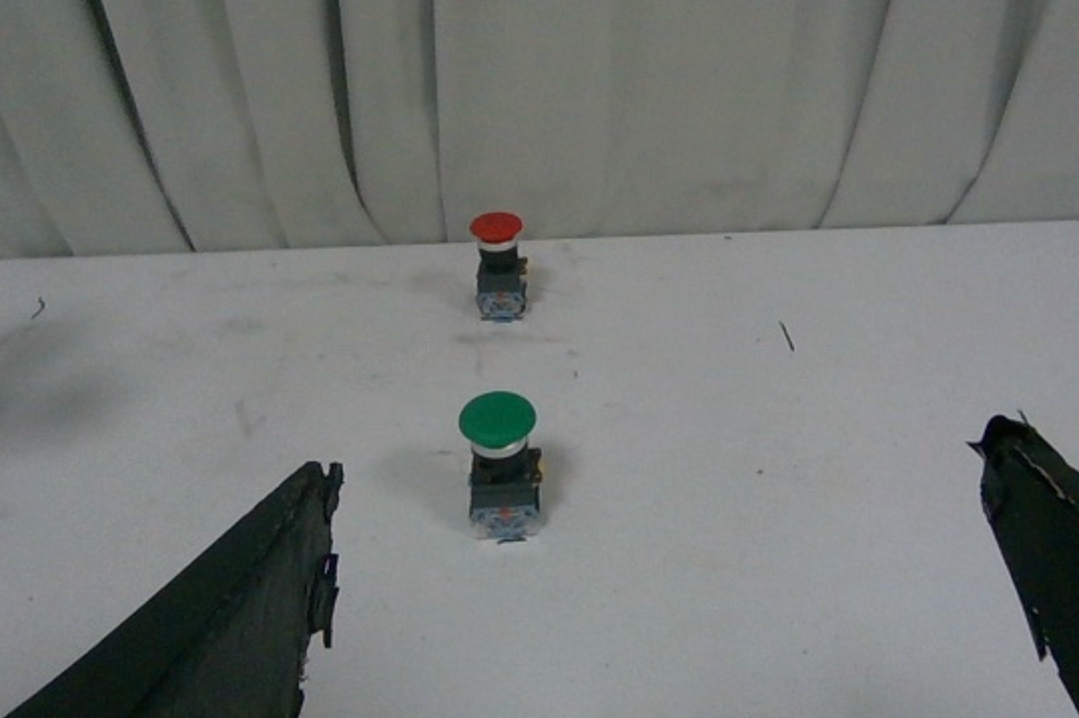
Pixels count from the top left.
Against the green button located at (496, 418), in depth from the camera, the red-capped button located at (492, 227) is farther.
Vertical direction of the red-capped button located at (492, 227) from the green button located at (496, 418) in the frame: up
